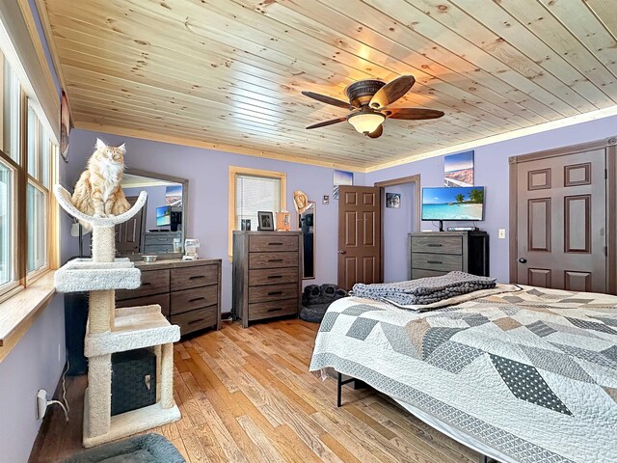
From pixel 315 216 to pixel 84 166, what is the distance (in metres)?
2.92

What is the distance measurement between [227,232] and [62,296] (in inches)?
77.8

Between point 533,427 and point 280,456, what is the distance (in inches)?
43.7

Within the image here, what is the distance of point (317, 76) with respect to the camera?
7.64 feet

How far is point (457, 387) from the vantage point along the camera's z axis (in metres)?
1.31

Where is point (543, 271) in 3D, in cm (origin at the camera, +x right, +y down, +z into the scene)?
(240, 41, 333)

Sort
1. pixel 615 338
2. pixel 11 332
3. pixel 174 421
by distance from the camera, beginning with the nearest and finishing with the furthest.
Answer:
1. pixel 11 332
2. pixel 615 338
3. pixel 174 421

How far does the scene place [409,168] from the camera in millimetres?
4715

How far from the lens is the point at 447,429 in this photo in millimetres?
1401

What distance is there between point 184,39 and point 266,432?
89.2 inches

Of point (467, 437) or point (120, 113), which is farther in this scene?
point (120, 113)

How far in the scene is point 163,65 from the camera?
217cm

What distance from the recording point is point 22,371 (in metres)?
1.35

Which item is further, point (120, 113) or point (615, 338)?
point (120, 113)

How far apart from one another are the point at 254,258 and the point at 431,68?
2.67m

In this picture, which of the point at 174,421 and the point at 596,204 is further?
the point at 596,204

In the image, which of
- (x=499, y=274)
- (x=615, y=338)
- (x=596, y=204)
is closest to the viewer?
(x=615, y=338)

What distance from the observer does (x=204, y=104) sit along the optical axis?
2836mm

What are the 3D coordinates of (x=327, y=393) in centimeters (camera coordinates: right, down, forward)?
(13, 110, 221)

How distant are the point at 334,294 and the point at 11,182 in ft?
12.7

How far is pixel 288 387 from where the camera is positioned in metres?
2.30

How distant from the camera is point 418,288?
1883 millimetres

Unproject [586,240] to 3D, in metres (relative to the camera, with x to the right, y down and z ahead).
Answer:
(2.61, 0.09, 3.05)
